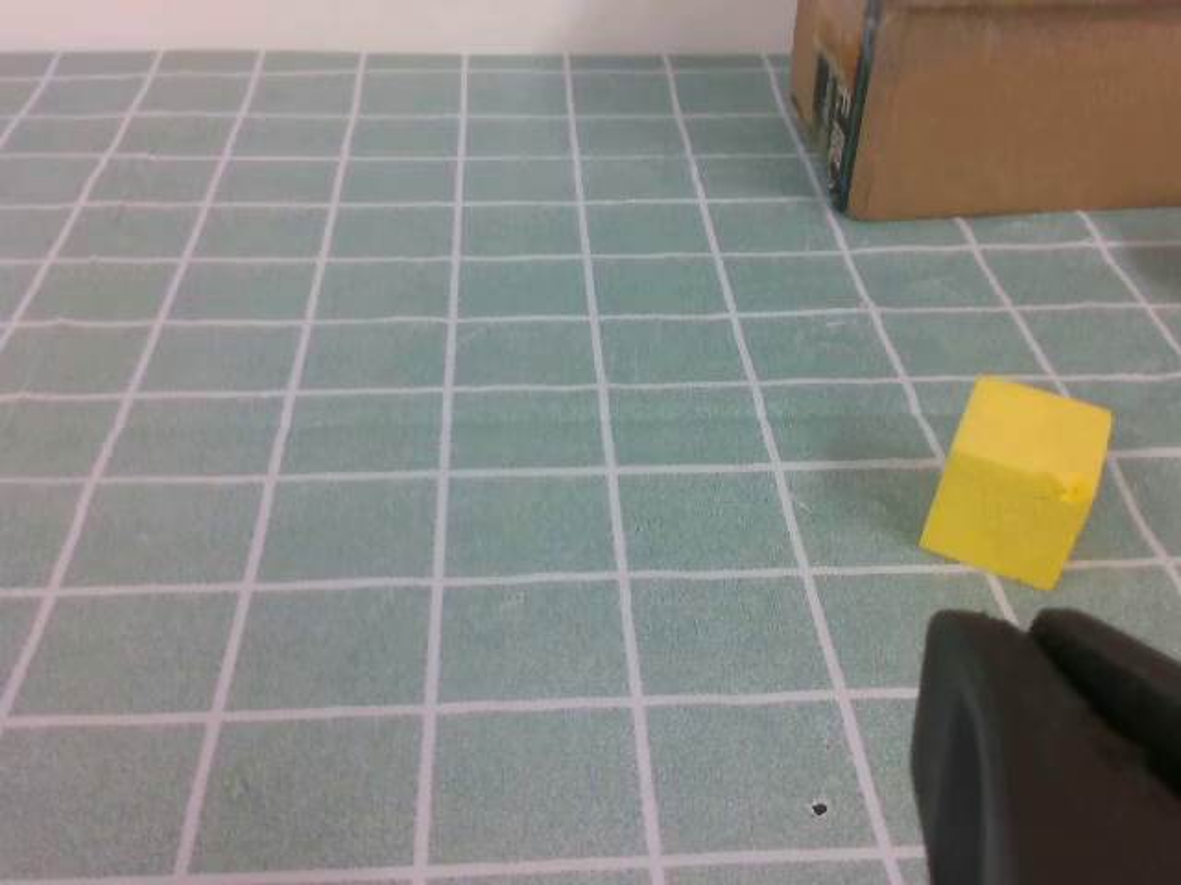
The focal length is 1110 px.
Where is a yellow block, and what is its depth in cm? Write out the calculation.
Pixel: (1019, 483)
Edges: (990, 570), (1049, 393)
Size in the image = sqrt((1049 - 990)**2 + (570 - 393)**2) = 187 px
Real size ~ 4.8 cm
Depth = focal length * real size / size in the image = 1110 * 4.8 / 187 = 28.5 cm
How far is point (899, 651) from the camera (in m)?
0.276
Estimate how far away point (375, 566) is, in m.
0.297
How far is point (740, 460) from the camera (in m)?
0.329
